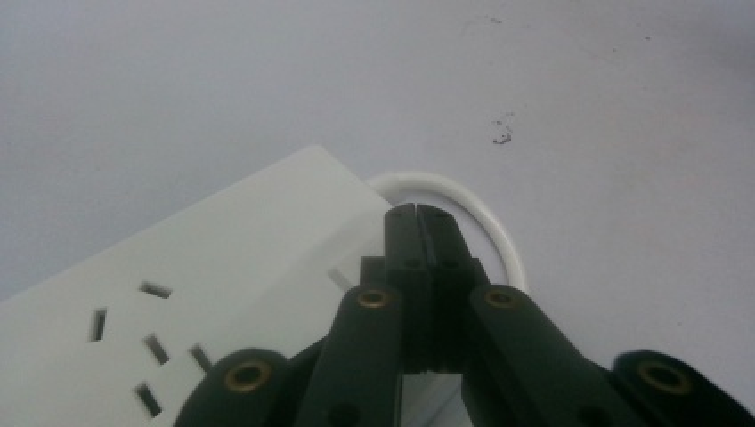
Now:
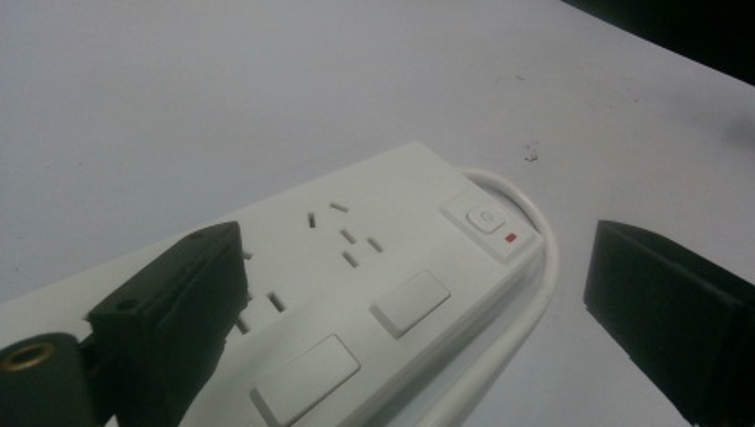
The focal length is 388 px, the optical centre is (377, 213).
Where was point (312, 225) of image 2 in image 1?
[97, 335]
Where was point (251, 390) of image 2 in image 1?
out of view
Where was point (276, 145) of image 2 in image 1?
[125, 160]
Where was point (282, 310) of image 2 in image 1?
out of view
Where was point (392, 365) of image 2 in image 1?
out of view
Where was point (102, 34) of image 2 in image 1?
out of view
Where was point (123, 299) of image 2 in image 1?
on the gripper
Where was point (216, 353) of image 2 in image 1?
on the gripper
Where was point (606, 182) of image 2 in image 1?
[603, 166]
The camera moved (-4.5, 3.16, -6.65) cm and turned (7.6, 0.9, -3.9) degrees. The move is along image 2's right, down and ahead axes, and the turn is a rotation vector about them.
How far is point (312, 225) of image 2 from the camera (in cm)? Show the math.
In image 1: (97, 335)
Lens distortion: small
Without the rotation = (97, 335) rotated by (-7.6, -0.9, 3.9) degrees = (63, 375)
Disparity in x = 63 - 312 = -249 px
Pixels from centre = 63 - 377 = -314 px
Depth = (focal length × move right - pixels from centre × move ahead) / disparity = (388 × (-4.5) - (-314) × (-6.65)) / (-249) = (-1746 - 2088.1) / (-249) = -3834.1 / (-249) = 15.4 cm
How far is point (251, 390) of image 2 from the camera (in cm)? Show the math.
In image 1: out of view, so can't triangulate
Estimated depth ≈ 10.6 cm
